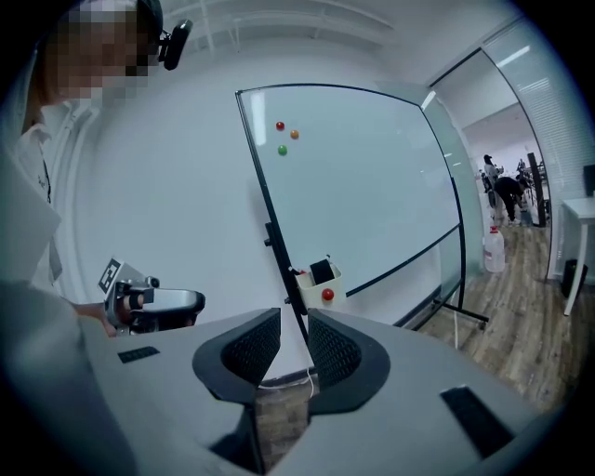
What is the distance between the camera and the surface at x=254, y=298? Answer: ~30.2 in.
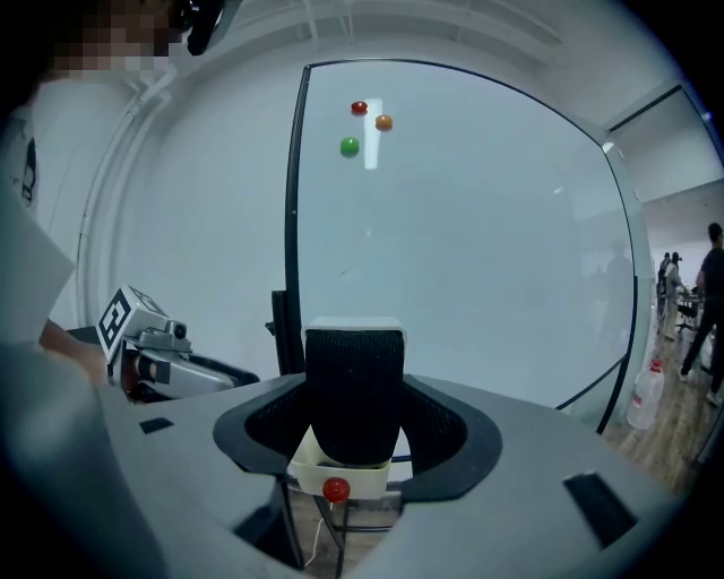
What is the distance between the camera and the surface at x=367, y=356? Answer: ~3.4 in.
